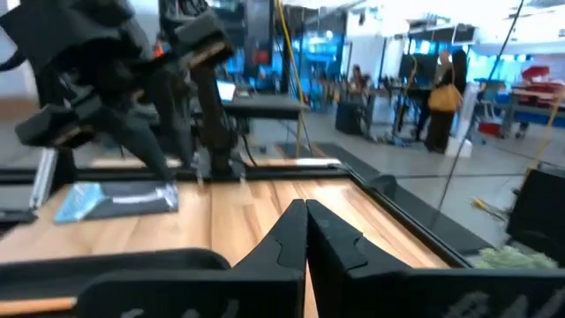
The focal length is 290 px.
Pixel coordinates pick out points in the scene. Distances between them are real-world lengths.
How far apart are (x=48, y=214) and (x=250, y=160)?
495 mm

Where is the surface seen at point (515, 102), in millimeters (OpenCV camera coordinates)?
(3859, -982, 4681)

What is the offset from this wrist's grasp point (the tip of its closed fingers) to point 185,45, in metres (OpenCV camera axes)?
(-0.087, -0.113, 0.121)

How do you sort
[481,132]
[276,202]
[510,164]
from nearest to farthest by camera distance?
[276,202], [510,164], [481,132]

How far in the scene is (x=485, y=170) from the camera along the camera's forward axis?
144.38 inches

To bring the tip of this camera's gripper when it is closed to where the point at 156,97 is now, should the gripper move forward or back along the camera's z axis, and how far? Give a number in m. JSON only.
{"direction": "forward", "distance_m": 0.121}

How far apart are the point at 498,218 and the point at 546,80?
345.7 cm

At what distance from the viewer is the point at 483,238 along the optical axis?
2.155 metres

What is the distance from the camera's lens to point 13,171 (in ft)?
2.207

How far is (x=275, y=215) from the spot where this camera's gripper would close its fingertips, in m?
0.498

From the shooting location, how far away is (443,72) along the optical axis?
3766mm

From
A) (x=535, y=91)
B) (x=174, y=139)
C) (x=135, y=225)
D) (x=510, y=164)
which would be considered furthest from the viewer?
(x=535, y=91)

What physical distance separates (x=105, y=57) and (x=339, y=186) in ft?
2.089

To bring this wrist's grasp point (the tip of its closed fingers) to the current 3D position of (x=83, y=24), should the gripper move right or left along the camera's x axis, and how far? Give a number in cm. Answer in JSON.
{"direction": "left", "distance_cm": 13.8}

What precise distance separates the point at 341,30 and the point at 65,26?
5.353 meters

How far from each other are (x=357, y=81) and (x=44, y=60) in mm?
5269

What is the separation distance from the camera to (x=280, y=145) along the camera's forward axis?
3490mm

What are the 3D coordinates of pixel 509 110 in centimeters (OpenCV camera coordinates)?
(381.9, -86.2, 473.9)

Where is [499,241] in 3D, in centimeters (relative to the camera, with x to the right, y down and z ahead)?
(163.7, 59.0, 213.0)

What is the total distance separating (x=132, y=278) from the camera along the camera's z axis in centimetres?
3.5

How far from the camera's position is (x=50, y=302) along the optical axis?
33.8 centimetres

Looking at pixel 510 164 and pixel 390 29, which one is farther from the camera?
pixel 390 29

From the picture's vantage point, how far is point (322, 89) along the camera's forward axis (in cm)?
505.0

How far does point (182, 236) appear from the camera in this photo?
502 millimetres

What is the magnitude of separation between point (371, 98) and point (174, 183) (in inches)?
186.72

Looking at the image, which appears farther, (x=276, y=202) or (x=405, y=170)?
(x=405, y=170)

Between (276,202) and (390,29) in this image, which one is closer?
(276,202)
